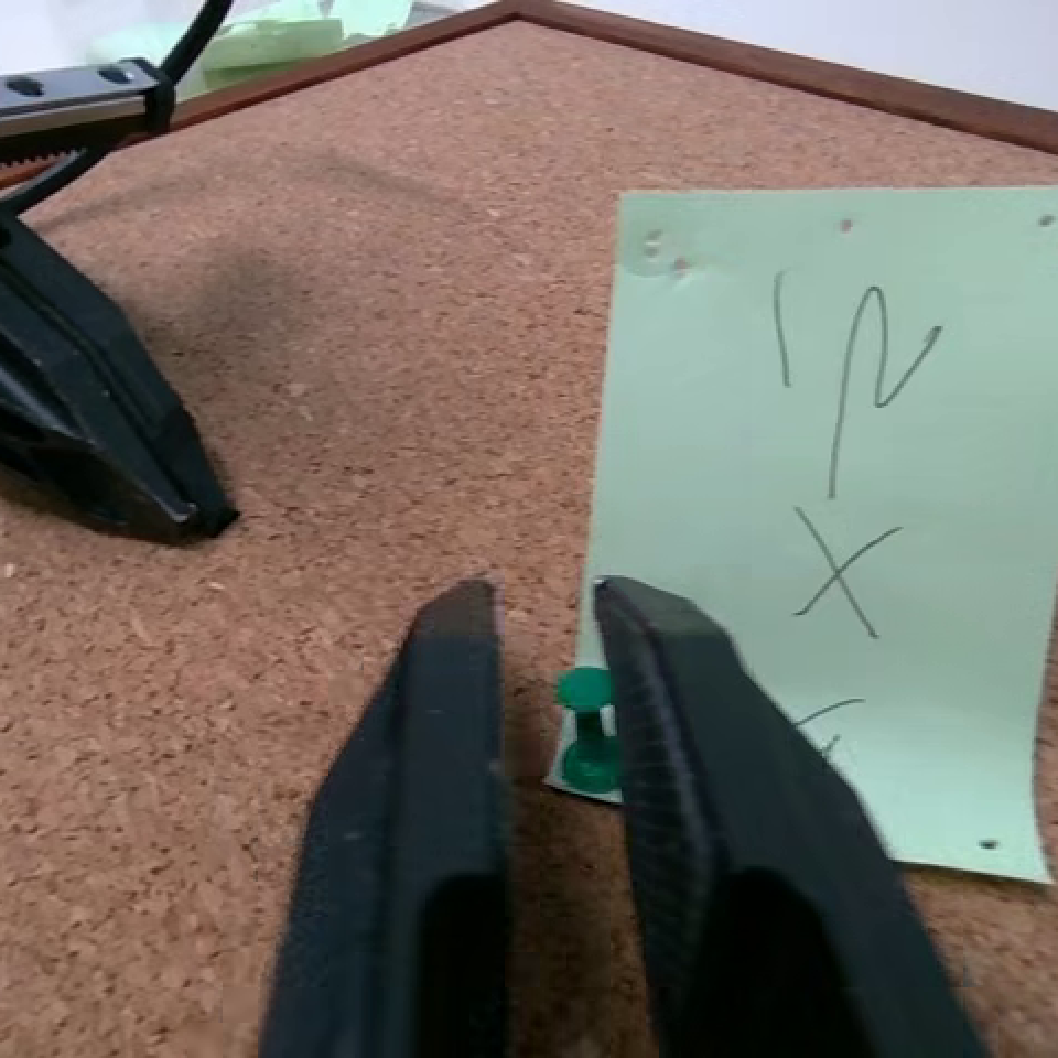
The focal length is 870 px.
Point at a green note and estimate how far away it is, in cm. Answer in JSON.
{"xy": [849, 373], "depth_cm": 9.8}
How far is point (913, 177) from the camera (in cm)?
19.8
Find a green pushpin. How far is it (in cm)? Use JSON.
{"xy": [585, 688], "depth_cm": 9.7}
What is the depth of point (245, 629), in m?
0.120
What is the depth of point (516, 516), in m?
0.131
